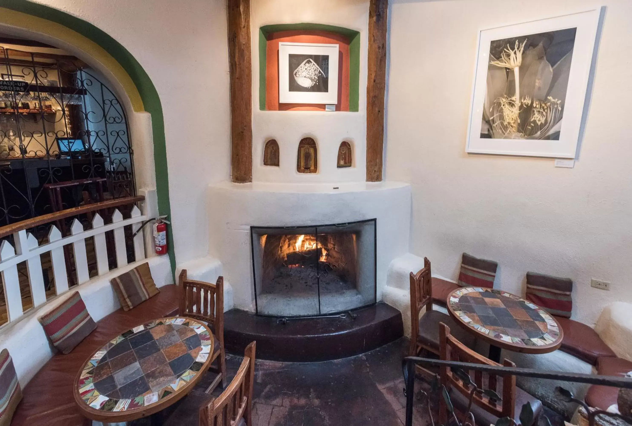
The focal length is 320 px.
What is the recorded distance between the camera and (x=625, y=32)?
240 centimetres

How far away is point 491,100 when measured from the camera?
3.03 meters

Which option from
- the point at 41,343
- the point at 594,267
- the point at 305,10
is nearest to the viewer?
the point at 41,343

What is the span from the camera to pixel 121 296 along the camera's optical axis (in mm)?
2881

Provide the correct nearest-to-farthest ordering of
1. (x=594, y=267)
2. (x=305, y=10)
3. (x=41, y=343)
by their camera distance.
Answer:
(x=41, y=343) → (x=594, y=267) → (x=305, y=10)

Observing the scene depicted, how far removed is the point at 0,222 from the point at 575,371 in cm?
610

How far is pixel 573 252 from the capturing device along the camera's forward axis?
9.16 feet

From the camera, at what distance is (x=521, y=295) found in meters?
3.10

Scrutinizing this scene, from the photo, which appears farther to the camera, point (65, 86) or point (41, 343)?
point (65, 86)

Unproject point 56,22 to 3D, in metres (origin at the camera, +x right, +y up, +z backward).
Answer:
(-2.07, 1.53, -2.60)

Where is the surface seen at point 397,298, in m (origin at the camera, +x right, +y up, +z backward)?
(0.85, -0.89, -3.38)

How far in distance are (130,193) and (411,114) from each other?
3.13m

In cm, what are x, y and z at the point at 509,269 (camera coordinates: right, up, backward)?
(188, -54, -315)

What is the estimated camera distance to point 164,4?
9.57 feet

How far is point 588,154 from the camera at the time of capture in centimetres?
264

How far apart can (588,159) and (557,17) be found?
1.17 metres

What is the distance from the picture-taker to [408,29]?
11.2 ft

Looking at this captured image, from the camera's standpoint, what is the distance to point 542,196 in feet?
9.43

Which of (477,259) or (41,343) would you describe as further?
(477,259)

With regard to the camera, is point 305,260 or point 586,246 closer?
point 586,246

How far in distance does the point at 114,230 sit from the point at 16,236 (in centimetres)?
76

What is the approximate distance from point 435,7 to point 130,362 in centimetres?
394

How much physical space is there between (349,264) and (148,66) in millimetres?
2721
